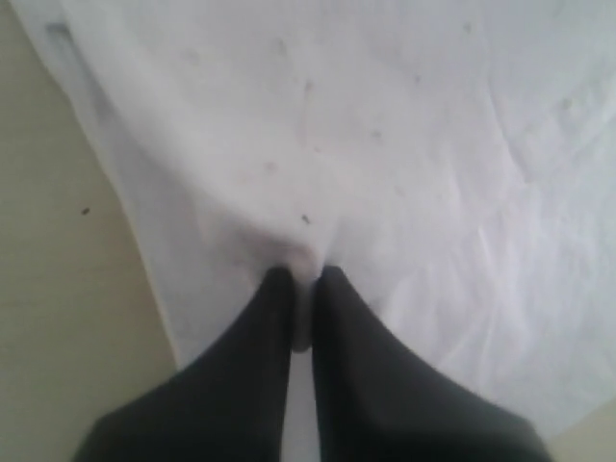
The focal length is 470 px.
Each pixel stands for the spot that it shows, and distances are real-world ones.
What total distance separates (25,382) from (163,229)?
0.184 ft

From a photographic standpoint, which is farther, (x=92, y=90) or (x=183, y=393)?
(x=92, y=90)

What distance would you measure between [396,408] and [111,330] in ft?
0.353

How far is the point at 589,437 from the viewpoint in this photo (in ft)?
0.777

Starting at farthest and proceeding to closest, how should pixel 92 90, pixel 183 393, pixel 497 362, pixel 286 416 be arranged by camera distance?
pixel 497 362, pixel 286 416, pixel 92 90, pixel 183 393

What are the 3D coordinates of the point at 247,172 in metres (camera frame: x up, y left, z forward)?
(0.012, 0.019, 0.152)

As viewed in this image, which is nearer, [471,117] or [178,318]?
[178,318]

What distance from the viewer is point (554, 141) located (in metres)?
0.210

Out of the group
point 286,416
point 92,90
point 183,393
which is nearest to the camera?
point 183,393

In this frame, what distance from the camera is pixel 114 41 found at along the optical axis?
5.20 inches

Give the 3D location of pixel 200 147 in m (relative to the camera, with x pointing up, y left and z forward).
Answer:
(0.019, 0.032, 0.144)

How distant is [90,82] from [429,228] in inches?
4.98

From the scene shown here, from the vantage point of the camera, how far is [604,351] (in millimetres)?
236

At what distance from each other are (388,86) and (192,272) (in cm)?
9.3

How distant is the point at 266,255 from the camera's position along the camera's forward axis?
155 mm

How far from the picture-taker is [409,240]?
0.180m

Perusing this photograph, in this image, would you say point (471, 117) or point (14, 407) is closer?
point (14, 407)

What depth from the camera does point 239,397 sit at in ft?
0.211

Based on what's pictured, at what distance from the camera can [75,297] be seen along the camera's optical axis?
0.450 feet

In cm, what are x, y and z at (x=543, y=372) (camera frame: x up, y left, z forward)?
(-7.4, -10.8, 21.8)

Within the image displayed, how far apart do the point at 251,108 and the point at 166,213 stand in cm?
4.3

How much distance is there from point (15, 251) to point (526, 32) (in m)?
0.200

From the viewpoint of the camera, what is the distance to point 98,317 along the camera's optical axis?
14.0 centimetres
